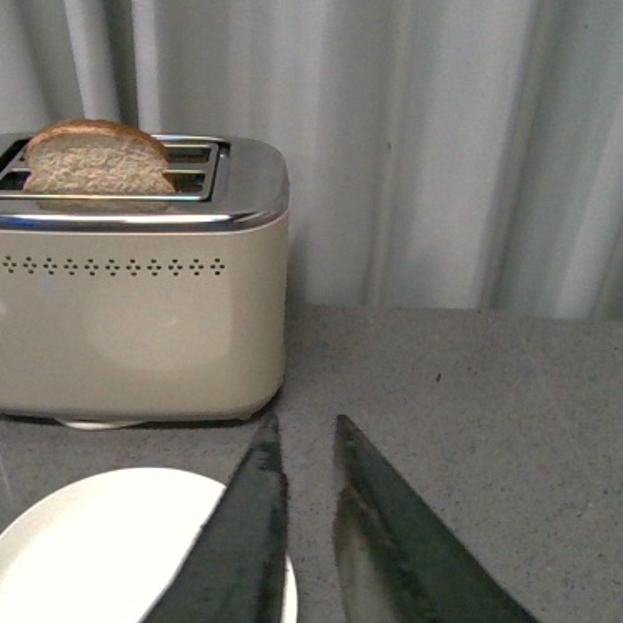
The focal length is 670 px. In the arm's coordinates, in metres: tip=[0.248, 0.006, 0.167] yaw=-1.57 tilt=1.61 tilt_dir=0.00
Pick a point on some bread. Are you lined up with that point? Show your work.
Bread: at (97, 159)
Where the gripper would land if it went straight down: below the picture
Gap right in the picture: about -0.099 m
Gap up in the picture: about 0.338 m
Picture right, in the arm's axes = (cos(yaw), sin(yaw)) = (cos(-1.57), sin(-1.57)) = (0.001, -1.000)
Picture up, in the arm's axes = (-sin(yaw), cos(yaw)) = (1.000, 0.001)
Move = gap right * picture right + gap up * picture up = -0.099 * (0.001, -1.000) + 0.338 * (1.000, 0.001) = (0.338, 0.099) m
Target = tip + move = (0.248, 0.006) + (0.338, 0.099) = (0.586, 0.105) m
Length of the move = sqrt(0.338^2 + 0.099^2) = 0.352 m
Lined up (within 0.02 m)? 0.352 >= 0.02, so no
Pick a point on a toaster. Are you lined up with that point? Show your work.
Toaster: at (105, 294)
Where the gripper would land if it went straight down: below the picture
Gap right in the picture: about -0.098 m
Gap up in the picture: about 0.306 m
Picture right, in the arm's axes = (cos(yaw), sin(yaw)) = (cos(-1.57), sin(-1.57)) = (0.001, -1.000)
Picture up, in the arm's axes = (-sin(yaw), cos(yaw)) = (1.000, 0.001)
Move = gap right * picture right + gap up * picture up = -0.098 * (0.001, -1.000) + 0.306 * (1.000, 0.001) = (0.306, 0.098) m
Target = tip + move = (0.248, 0.006) + (0.306, 0.098) = (0.554, 0.104) m
Length of the move = sqrt(0.306^2 + 0.098^2) = 0.321 m
Lined up (within 0.02 m)? 0.321 >= 0.02, so no
